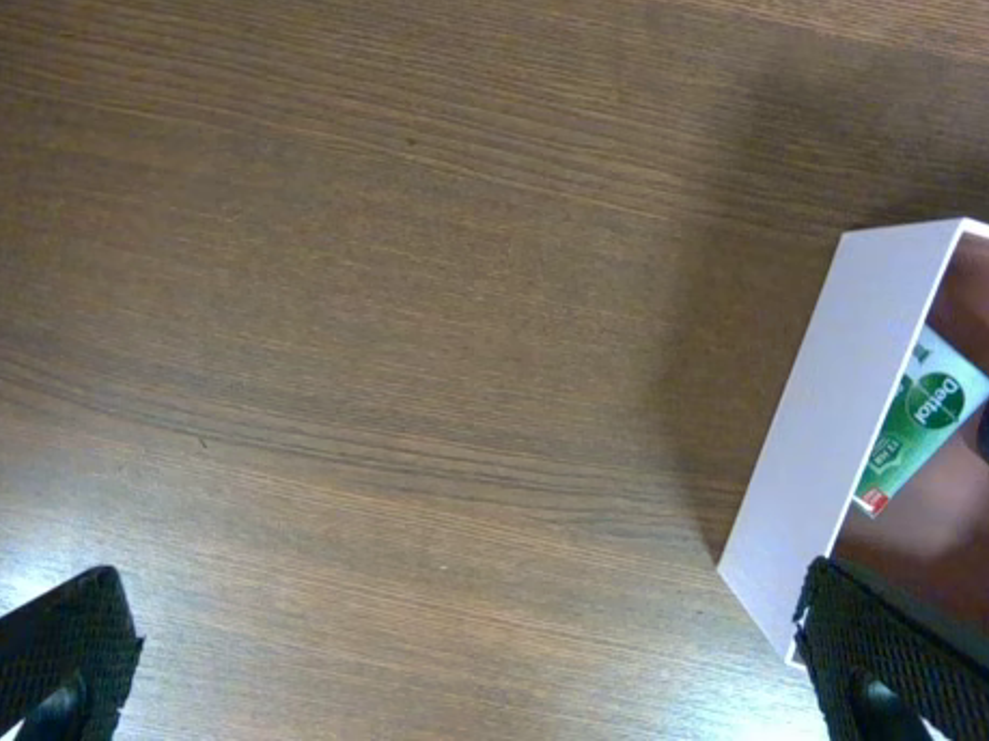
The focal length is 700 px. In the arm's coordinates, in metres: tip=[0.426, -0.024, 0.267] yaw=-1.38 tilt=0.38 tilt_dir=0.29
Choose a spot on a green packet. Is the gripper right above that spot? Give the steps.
Green packet: at (944, 386)
Spot straight below the gripper: (495, 377)
Error right in the image ≈ 0.215 m
Error up in the image ≈ 0.002 m
Image right, in the arm's axes = (cos(yaw), sin(yaw)) = (cos(-1.38), sin(-1.38)) = (0.190, -0.982)
Image up, in the arm's axes = (-sin(yaw), cos(yaw)) = (0.982, 0.190)
Move = error right * image right + error up * image up = 0.215 * (0.190, -0.982) + 0.002 * (0.982, 0.190) = (0.043, -0.211) m
Target = tip + move = (0.426, -0.024) + (0.043, -0.211) = (0.469, -0.235) m
Length of the move = sqrt(0.043^2 + (-0.211)^2) = 0.215 m
Lined up (within 0.02 m)? 0.215 >= 0.02, so no
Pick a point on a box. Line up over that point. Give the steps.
Box: at (970, 539)
Spot straight below the gripper: (495, 377)
Error right in the image ≈ 0.255 m
Error up in the image ≈ -0.083 m
Image right, in the arm's axes = (cos(yaw), sin(yaw)) = (cos(-1.38), sin(-1.38)) = (0.190, -0.982)
Image up, in the arm's axes = (-sin(yaw), cos(yaw)) = (0.982, 0.190)
Move = error right * image right + error up * image up = 0.255 * (0.190, -0.982) + (-0.083) * (0.982, 0.190) = (-0.033, -0.266) m
Target = tip + move = (0.426, -0.024) + (-0.033, -0.266) = (0.393, -0.290) m
Length of the move = sqrt((-0.033)^2 + (-0.266)^2) = 0.268 m
Lined up before the move (within 0.02 m)? 0.268 >= 0.02, so no
